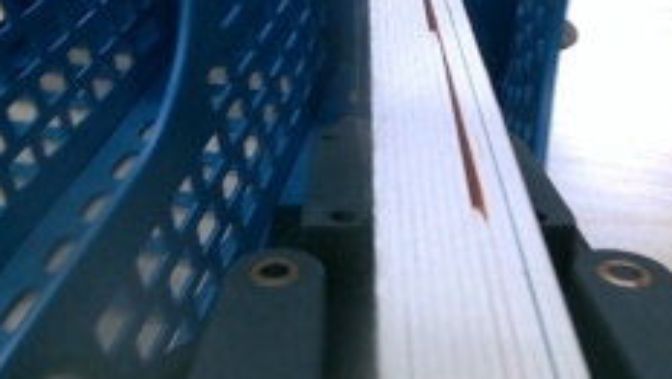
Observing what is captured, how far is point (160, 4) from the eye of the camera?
0.295m

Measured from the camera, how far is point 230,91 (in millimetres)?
181

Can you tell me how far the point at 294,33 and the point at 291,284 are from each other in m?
0.172

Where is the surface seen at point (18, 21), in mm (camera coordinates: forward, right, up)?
(209, -106, 56)

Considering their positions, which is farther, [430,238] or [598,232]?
[598,232]

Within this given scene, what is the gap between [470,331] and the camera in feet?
0.207

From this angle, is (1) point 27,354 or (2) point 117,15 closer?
(1) point 27,354

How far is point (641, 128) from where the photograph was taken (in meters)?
0.283

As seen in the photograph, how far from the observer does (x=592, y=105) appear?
0.973 ft

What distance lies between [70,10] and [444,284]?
0.220m

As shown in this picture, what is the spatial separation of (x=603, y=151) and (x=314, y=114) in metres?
0.129

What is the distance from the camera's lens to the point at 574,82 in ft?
1.015

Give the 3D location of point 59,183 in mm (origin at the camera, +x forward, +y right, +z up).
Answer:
(249, -108, 3)

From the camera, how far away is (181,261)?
19.2 cm

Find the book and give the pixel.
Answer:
[424, 7]

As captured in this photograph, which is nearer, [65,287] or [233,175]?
[65,287]

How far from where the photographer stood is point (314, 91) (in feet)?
0.898

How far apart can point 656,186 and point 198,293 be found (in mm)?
188
